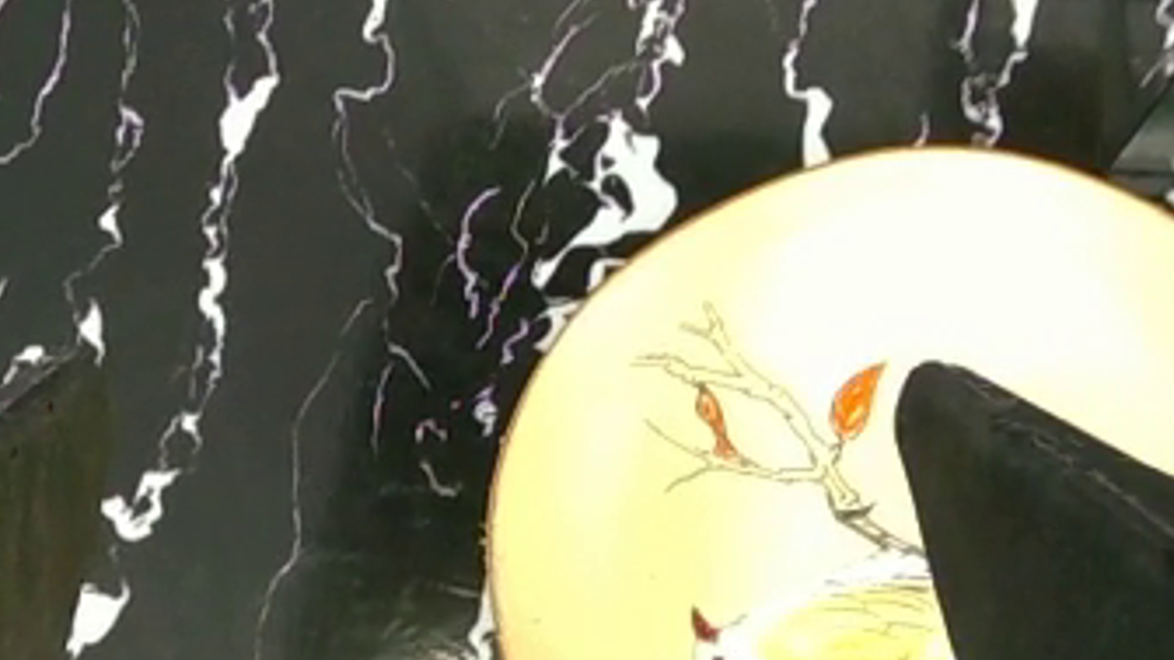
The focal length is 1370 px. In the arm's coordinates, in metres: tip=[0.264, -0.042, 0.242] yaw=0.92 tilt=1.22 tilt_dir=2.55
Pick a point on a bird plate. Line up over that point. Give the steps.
Bird plate: pixel (711, 574)
Going straight down, the gripper lands at: (623, 581)
Gap right in the picture ≈ 0.021 m
Gap up in the picture ≈ 0.002 m
Picture right, in the arm's axes = (cos(yaw), sin(yaw)) = (cos(0.92), sin(0.92)) = (0.606, 0.796)
Picture up, in the arm's axes = (-sin(yaw), cos(yaw)) = (-0.796, 0.606)
Move = gap right * picture right + gap up * picture up = 0.021 * (0.606, 0.796) + 0.002 * (-0.796, 0.606) = (0.011, 0.018) m
New position = tip + move = (0.264, -0.042) + (0.011, 0.018) = (0.275, -0.024) m
Length of the move = sqrt(0.011^2 + 0.018^2) = 0.021 m
Lined up to begin with (within 0.02 m)? 0.021 >= 0.02, so no
